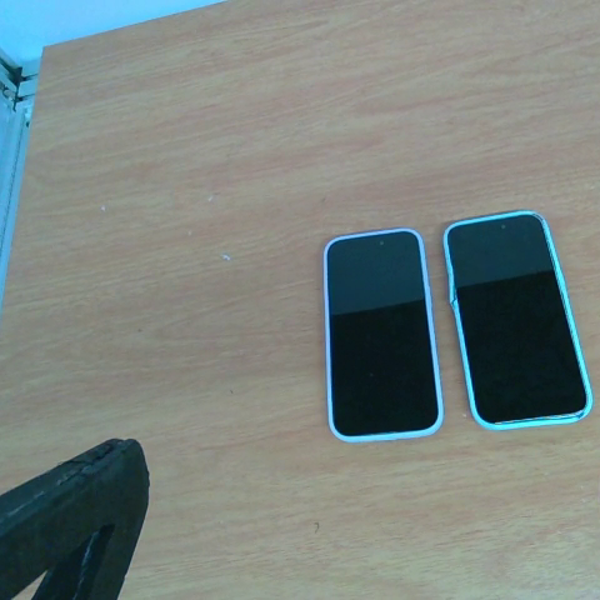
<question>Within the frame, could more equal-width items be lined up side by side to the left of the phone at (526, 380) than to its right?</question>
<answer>yes</answer>
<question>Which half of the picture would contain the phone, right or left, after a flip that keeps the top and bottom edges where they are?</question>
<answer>left</answer>
